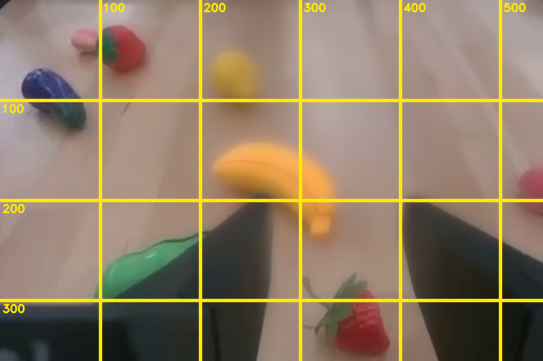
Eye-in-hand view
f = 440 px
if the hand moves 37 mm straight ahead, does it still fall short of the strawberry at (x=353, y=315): Yep
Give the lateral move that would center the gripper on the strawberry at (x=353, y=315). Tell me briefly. 21 mm right or so.
